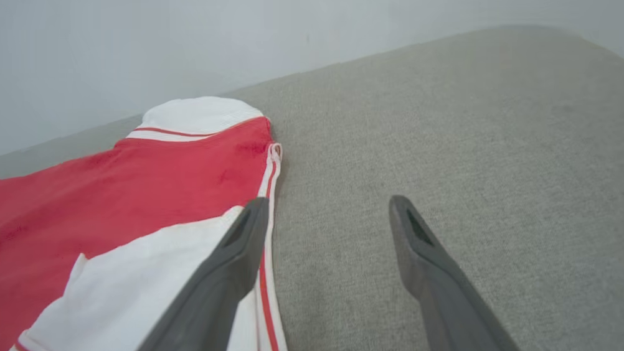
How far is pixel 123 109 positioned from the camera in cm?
59.3

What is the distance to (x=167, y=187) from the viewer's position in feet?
0.80

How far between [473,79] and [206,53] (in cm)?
43.3

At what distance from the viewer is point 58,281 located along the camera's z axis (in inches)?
8.00

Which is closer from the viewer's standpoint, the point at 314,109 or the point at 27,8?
the point at 314,109

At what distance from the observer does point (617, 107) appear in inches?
7.87

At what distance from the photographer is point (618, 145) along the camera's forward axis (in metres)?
0.17

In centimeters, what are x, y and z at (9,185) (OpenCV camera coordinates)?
(-30.5, 1.0, 32.1)

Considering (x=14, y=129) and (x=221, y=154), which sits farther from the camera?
(x=14, y=129)

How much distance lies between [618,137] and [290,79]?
0.32 metres

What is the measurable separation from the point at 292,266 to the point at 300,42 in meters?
0.44

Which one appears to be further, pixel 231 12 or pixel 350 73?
pixel 231 12

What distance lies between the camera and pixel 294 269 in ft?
0.57

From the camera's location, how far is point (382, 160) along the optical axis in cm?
21.5

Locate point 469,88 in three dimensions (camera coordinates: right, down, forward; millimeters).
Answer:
(139, -78, 259)

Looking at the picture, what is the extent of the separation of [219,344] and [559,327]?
0.447 feet

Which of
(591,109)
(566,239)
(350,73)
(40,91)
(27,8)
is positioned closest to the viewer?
(566,239)

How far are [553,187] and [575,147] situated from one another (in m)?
0.04

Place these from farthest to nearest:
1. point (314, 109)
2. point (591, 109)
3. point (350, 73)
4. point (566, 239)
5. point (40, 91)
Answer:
point (40, 91)
point (350, 73)
point (314, 109)
point (591, 109)
point (566, 239)

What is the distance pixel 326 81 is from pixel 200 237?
0.23 m

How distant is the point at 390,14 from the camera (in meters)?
0.49

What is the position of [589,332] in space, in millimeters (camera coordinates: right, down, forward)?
(114, 65, 113)

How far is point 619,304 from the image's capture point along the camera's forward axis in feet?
0.38
